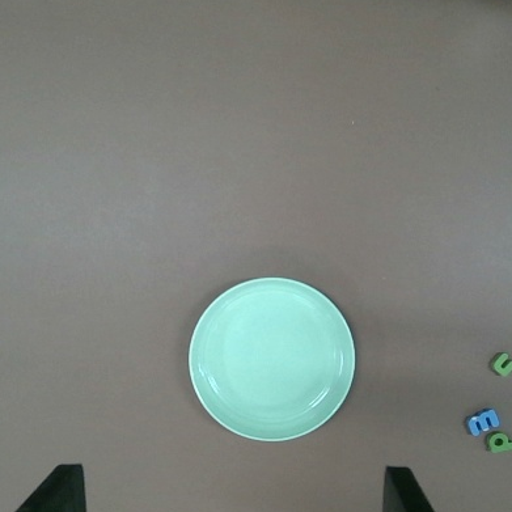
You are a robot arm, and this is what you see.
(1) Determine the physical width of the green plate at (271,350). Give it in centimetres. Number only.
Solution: 20.0
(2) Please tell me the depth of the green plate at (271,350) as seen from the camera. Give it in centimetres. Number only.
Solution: 63.2
